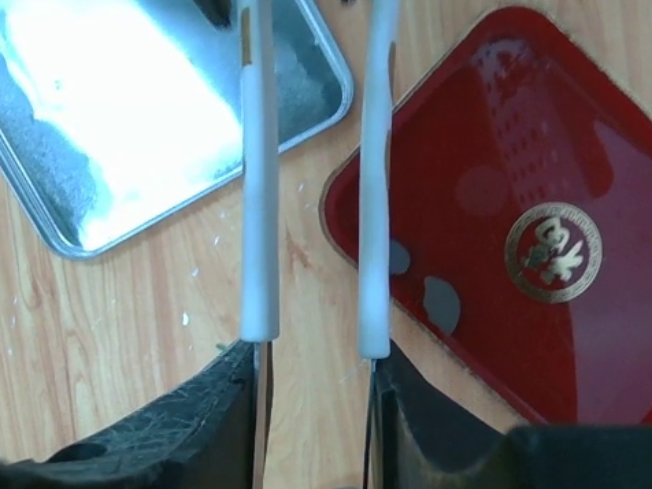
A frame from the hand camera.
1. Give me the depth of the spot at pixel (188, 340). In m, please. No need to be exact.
~0.33 meters
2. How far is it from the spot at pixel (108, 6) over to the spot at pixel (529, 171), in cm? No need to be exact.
~25 centimeters
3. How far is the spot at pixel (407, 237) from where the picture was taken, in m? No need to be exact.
~0.32 meters
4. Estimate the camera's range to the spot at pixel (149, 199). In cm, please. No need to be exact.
~32 centimeters
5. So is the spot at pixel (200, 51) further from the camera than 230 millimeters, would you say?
Yep
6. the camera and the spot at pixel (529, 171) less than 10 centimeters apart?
Nope
